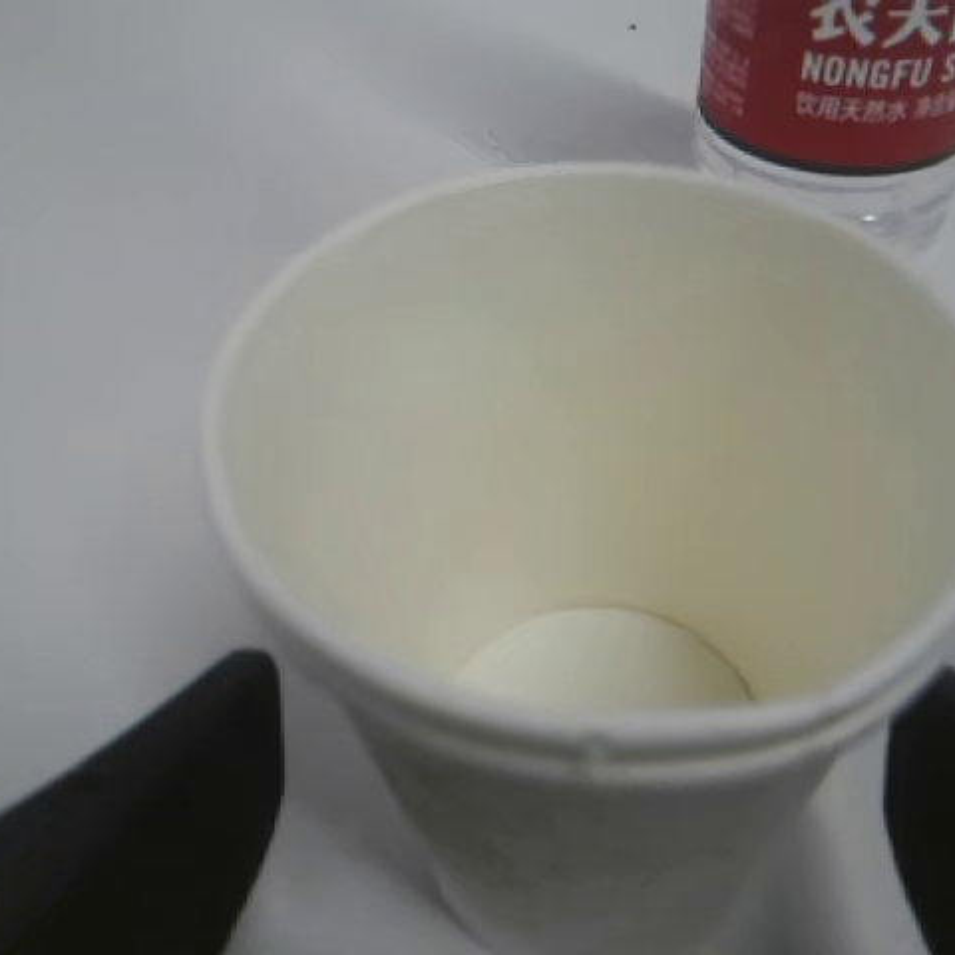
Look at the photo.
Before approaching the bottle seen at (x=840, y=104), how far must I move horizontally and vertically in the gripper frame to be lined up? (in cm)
Right: 5.0 centimetres; up: 6.6 centimetres
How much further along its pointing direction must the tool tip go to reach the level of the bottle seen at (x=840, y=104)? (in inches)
4.2 inches
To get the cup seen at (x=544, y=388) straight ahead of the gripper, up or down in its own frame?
Up
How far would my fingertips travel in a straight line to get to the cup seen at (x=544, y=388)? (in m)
0.041 metres
